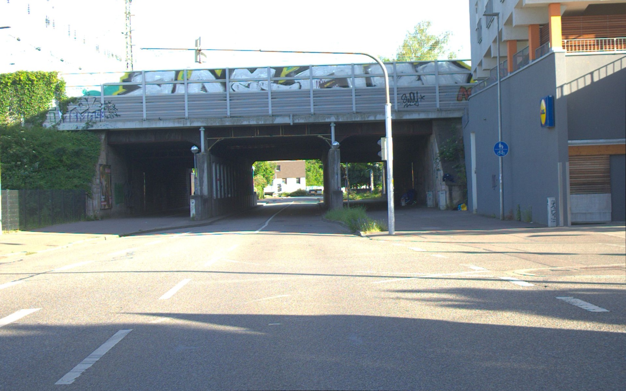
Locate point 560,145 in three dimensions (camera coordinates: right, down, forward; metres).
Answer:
(8.18, -1.49, 36.56)

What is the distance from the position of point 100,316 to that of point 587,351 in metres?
6.02

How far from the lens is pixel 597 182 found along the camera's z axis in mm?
36328

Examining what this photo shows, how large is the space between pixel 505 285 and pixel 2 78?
55.6 m

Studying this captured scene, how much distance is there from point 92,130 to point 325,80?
1428 centimetres

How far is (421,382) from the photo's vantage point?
28.1ft

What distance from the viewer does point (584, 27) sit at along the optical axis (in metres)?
36.8

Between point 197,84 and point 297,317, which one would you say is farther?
point 197,84

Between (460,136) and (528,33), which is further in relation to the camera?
(460,136)

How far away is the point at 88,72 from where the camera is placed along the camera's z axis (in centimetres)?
6698

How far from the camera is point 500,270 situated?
19.2m

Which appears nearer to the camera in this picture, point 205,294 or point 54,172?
point 205,294

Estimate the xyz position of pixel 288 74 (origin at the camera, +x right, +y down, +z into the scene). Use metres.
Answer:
(-1.33, -6.99, 66.80)

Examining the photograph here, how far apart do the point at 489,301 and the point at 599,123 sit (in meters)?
23.8

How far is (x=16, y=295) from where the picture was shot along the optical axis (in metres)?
17.0

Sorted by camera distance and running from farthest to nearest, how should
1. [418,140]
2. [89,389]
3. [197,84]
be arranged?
[418,140] > [197,84] > [89,389]

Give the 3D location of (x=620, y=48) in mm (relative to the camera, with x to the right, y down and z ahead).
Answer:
(10183, -4670, 36689)

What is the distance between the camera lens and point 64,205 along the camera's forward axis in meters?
53.8

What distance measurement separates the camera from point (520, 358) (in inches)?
378

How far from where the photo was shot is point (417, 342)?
10587 mm

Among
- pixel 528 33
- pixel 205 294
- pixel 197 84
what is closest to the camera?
pixel 205 294

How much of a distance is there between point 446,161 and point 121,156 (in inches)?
802

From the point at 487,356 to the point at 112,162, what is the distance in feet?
191
